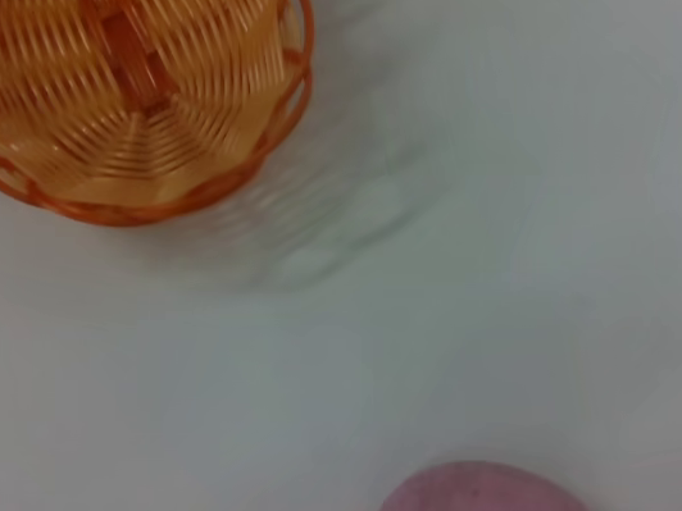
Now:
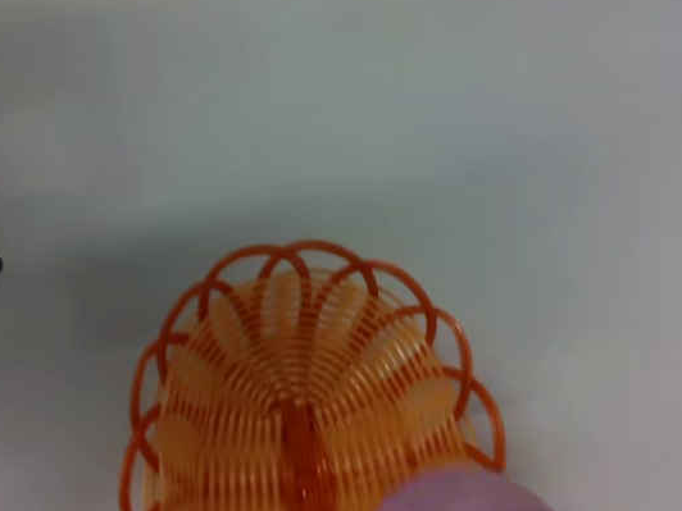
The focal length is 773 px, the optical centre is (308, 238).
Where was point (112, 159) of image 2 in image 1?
out of view
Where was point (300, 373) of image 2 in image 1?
out of view
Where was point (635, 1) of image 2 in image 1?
out of view
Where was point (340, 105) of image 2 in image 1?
out of view
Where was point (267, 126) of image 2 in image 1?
out of view
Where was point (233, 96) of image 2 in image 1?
out of view
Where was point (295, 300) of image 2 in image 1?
out of view
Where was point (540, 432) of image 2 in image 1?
out of view
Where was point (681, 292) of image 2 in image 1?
out of view
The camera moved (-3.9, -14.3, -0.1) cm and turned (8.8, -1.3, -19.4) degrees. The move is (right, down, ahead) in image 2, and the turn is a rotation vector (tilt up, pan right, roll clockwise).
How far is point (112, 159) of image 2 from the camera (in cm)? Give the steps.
In image 1: out of view, so can't triangulate
Estimated depth ≈ 35.0 cm
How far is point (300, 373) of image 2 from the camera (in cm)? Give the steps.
In image 1: out of view, so can't triangulate
Estimated depth ≈ 29.8 cm
